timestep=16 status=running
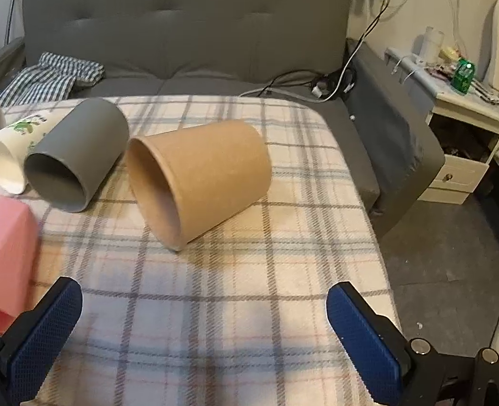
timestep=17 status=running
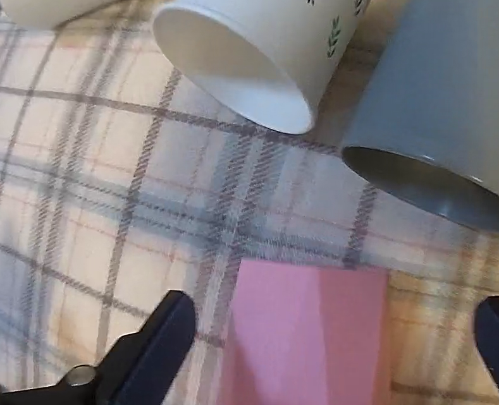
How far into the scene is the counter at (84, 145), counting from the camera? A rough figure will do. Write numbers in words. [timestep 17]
Nineteen centimetres.
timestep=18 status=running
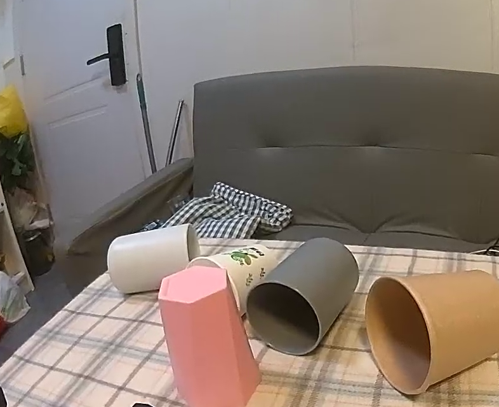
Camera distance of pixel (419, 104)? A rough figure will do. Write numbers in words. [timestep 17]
Nine centimetres.
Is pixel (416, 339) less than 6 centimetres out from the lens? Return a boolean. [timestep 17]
False
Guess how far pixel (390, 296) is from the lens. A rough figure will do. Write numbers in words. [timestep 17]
Fifteen centimetres.
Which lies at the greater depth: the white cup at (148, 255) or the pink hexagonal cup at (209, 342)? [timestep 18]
The white cup.
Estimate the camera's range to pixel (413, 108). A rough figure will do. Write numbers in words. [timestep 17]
Nine centimetres.
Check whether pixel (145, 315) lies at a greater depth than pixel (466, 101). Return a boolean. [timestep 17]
True
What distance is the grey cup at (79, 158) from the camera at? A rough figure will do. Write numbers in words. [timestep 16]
Twenty-one centimetres.
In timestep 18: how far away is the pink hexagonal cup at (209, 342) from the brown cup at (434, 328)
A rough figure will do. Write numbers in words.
Fifteen centimetres.
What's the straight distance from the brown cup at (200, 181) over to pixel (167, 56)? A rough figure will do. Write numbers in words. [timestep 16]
Eighty-four centimetres.
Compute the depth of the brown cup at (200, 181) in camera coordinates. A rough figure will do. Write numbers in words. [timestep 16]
Eighteen centimetres.
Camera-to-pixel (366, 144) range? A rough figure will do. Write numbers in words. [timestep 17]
Ten centimetres.
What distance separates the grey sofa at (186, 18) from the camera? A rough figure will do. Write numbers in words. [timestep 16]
Seventy-seven centimetres.
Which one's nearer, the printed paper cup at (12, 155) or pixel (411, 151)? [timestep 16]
The printed paper cup at (12, 155).
